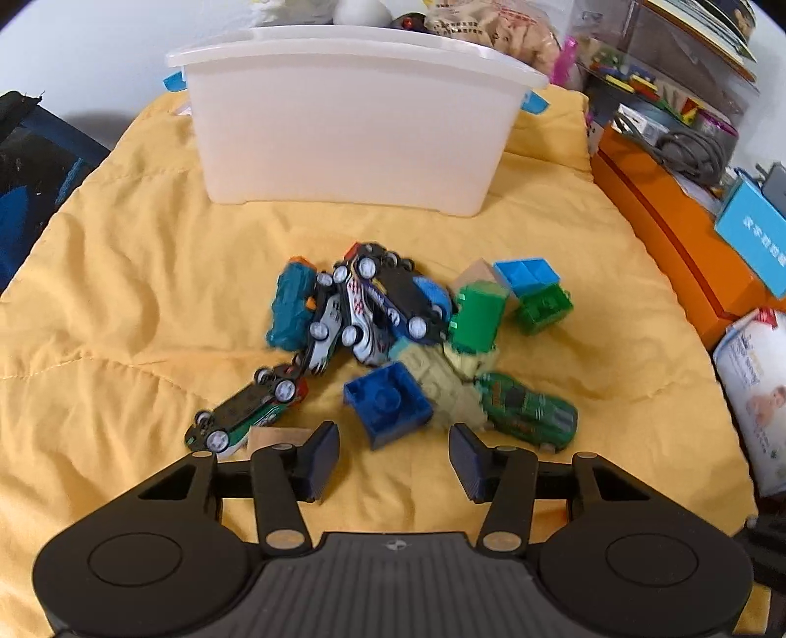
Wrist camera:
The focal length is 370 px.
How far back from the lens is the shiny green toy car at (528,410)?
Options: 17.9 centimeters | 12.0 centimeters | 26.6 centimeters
17.9 centimeters

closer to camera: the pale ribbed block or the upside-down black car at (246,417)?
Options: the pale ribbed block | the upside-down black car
the upside-down black car

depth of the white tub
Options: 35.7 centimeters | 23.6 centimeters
23.6 centimeters

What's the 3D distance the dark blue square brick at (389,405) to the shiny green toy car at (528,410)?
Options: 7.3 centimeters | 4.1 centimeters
7.3 centimeters

